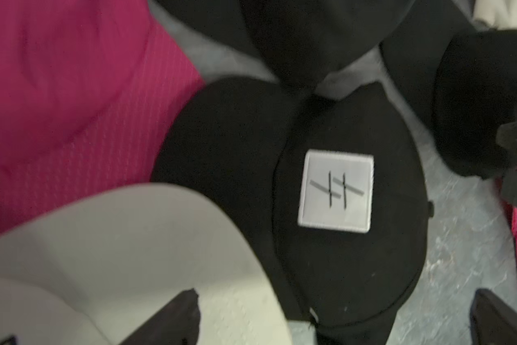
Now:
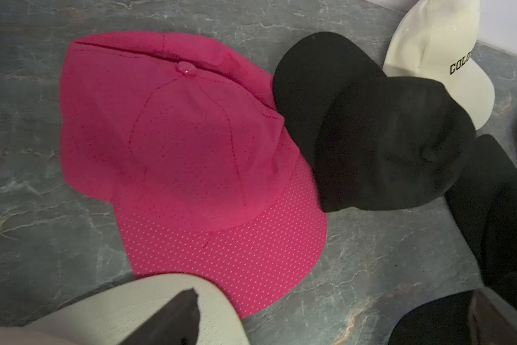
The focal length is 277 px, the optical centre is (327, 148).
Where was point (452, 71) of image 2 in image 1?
out of view
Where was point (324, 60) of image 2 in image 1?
out of view
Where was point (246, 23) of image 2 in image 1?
out of view
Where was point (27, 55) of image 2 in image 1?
out of view
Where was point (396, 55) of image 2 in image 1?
out of view
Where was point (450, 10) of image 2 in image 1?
out of view
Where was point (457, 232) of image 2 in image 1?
[402, 101]
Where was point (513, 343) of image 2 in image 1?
on the gripper
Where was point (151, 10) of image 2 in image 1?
out of view
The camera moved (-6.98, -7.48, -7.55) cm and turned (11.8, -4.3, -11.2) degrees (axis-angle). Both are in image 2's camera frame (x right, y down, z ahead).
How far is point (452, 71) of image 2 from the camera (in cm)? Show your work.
Match in image 1: out of view, so can't triangulate
Estimated depth: about 43.2 cm
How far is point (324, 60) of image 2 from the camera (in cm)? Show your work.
Match in image 1: out of view, so can't triangulate
Estimated depth: about 33.2 cm
